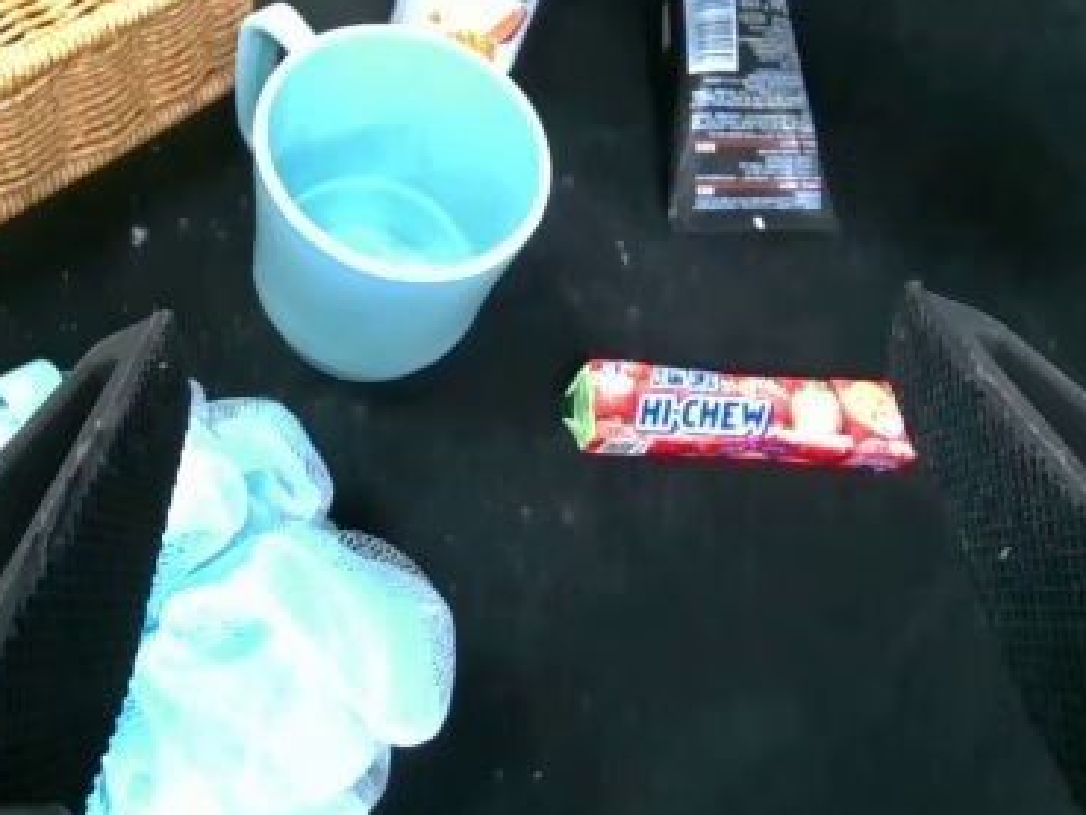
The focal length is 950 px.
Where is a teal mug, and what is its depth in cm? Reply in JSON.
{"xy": [392, 130], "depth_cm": 29.2}
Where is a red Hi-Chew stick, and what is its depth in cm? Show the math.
Position in the image: (651, 410)
Endpoints: (739, 458), (743, 379)
Size in the image = √((743 − 739)² + (458 − 379)²) = 79 px
Physical size ≈ 2.8 cm
Distance = focal length × physical size / size in the image = 950 × 2.8 / 79 = 33.7 cm
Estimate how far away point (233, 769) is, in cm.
19.2
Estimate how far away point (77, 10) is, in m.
0.340
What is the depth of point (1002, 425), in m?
0.097
